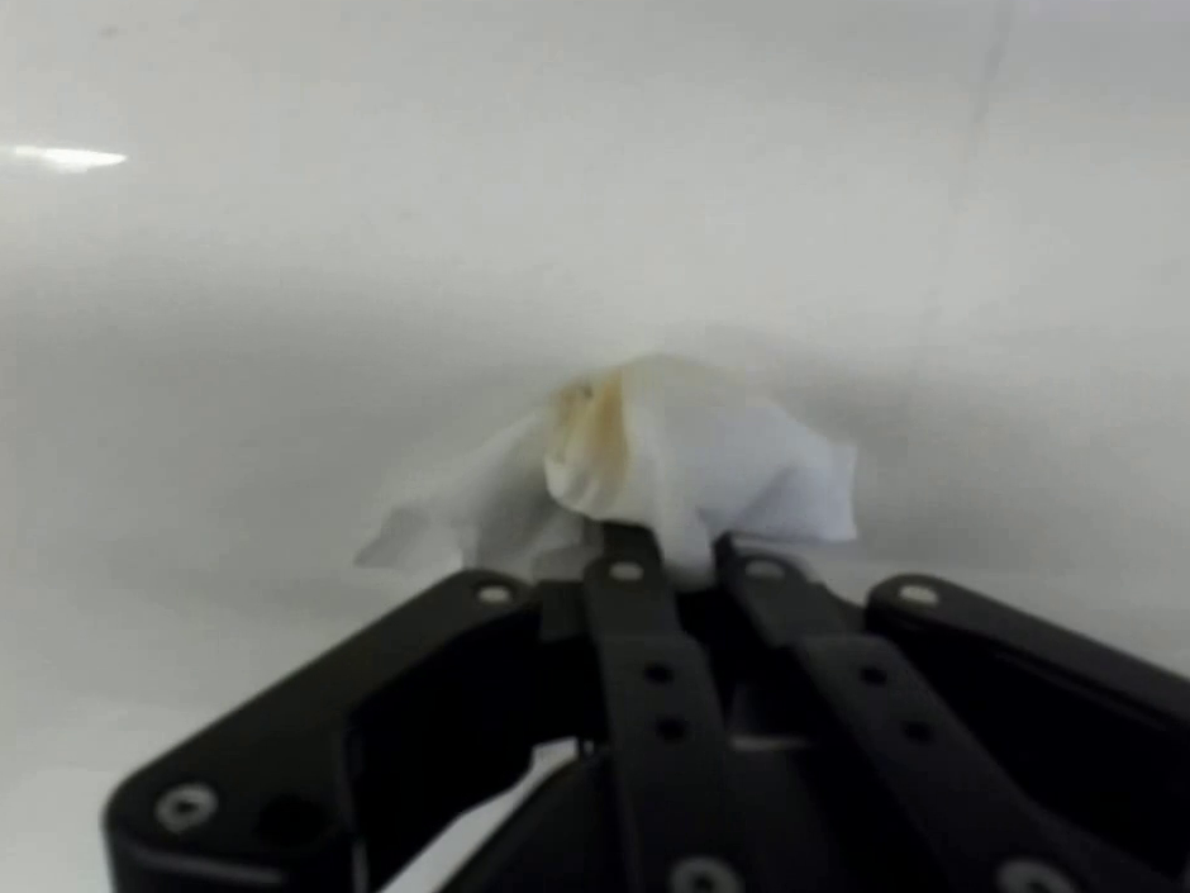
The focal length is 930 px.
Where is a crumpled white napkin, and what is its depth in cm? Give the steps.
Position in the image: (741, 470)
Edge pixels: (448, 461), (854, 477)
Apparent size = √((854 − 448)² + (477 − 461)²) = 406 px
Real size ≈ 7.0 cm
Distance = focal length × real size ÷ apparent size = 930 × 7.0 ÷ 406 = 16.0 cm
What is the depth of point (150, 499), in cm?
17.9
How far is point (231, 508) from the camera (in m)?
0.18
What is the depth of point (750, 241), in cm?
15.3
